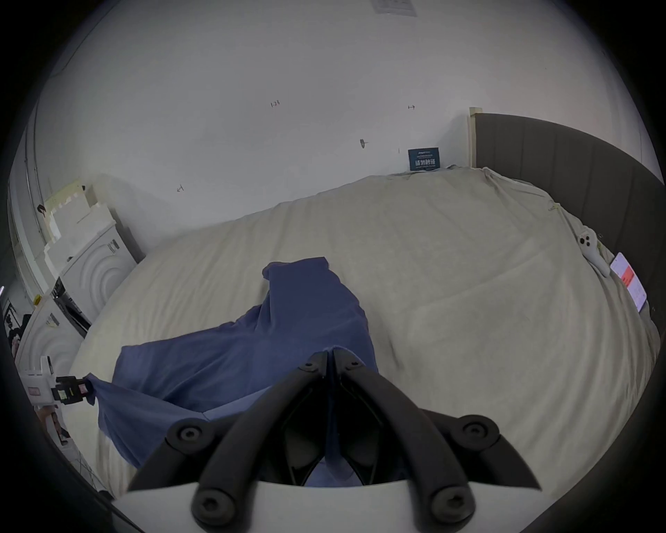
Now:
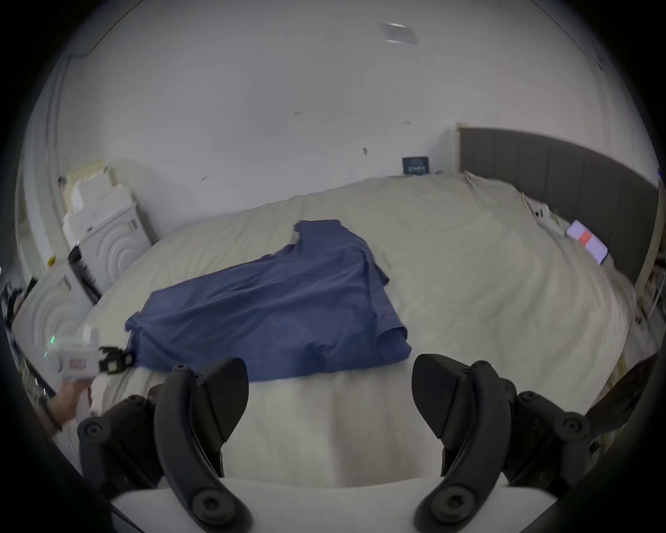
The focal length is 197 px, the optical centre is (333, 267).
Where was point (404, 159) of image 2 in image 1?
[410, 152]
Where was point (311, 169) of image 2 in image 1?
[298, 169]
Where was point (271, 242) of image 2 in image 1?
[237, 293]
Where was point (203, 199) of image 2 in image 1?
[181, 212]
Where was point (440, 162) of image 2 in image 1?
[452, 155]
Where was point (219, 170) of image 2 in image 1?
[194, 179]
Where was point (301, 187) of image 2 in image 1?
[288, 191]
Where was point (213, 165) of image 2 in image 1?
[187, 174]
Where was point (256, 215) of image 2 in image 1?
[232, 234]
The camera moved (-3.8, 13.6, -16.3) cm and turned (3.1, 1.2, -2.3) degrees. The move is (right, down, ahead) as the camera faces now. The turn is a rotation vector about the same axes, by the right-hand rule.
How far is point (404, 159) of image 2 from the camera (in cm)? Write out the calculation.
Match in image 1: (410, 152)
Lens distortion: too large to triangulate
Estimated depth ≈ 102.1 cm
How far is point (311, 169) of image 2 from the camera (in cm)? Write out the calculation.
Match in image 1: (298, 169)
Lens distortion: too large to triangulate
Estimated depth ≈ 103.2 cm
